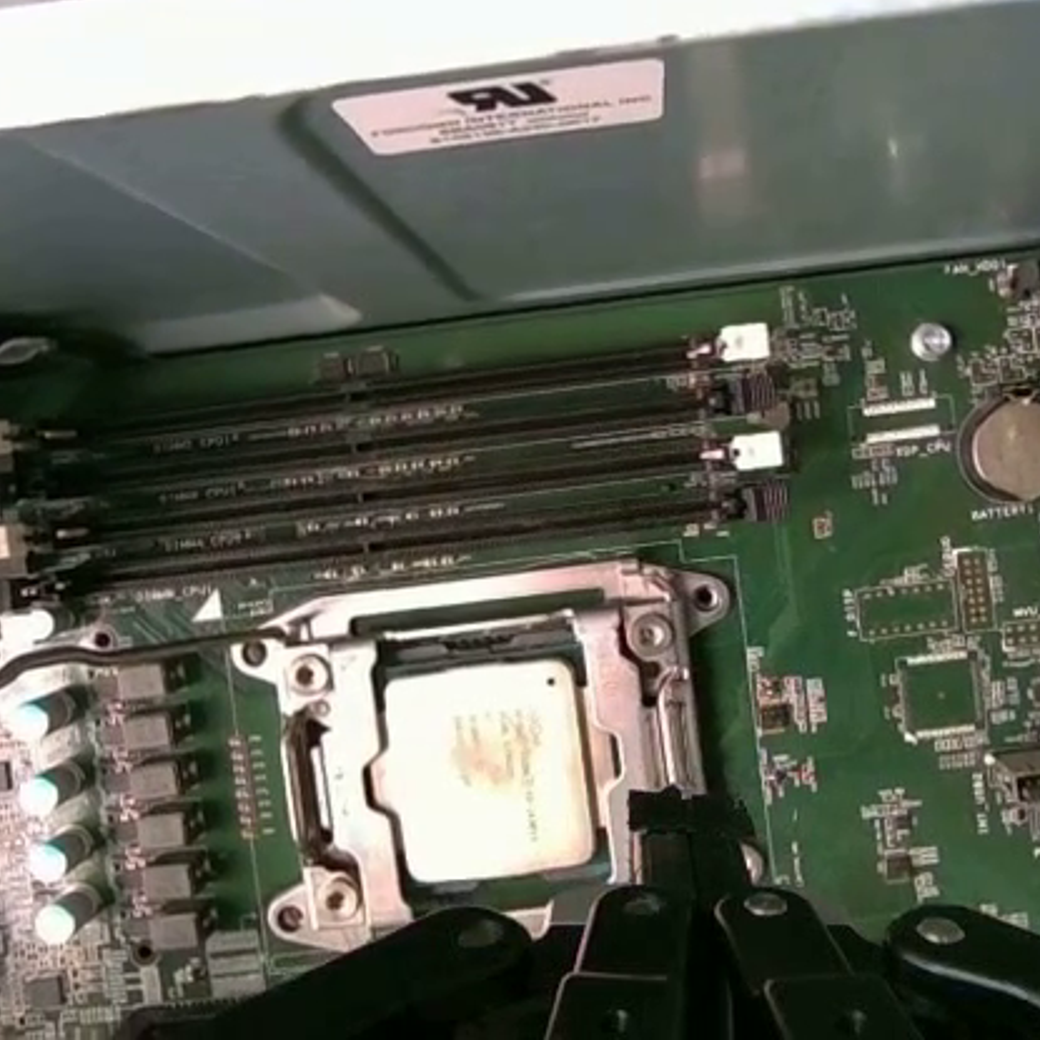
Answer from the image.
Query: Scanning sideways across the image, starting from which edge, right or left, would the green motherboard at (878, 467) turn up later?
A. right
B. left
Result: B. left
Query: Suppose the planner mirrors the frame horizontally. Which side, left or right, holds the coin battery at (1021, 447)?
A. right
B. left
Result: B. left
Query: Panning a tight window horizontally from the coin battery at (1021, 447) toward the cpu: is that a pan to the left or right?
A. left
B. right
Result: A. left
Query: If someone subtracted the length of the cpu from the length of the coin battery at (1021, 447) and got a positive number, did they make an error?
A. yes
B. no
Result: A. yes
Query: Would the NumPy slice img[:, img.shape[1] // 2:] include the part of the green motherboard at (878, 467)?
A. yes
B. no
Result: A. yes
